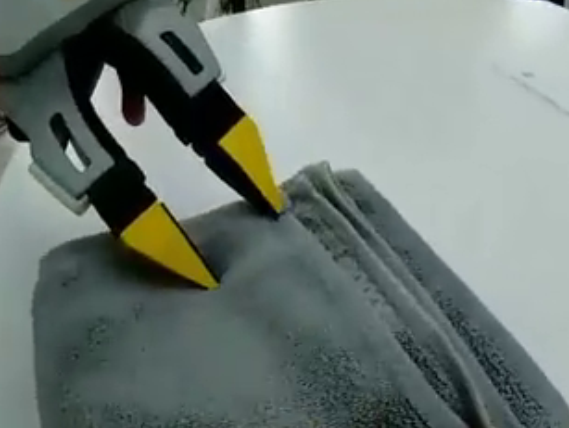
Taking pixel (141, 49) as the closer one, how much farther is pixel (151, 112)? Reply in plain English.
How much farther pixel (151, 112) is than pixel (141, 49) from the camera: 22.8cm.

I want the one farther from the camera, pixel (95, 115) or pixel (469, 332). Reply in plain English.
In this photo, of pixel (95, 115) and pixel (469, 332), the more distant one is pixel (95, 115).

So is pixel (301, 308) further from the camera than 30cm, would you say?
no

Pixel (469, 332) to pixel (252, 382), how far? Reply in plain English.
From pixel (469, 332) to pixel (252, 382) it is 8.1cm.

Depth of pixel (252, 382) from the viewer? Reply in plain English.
Seen from the camera, pixel (252, 382) lies at a depth of 12.8cm.

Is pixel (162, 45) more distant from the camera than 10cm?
yes

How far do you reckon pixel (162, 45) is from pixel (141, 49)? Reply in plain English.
The distance separating pixel (162, 45) and pixel (141, 49) is roughly 1.0cm.

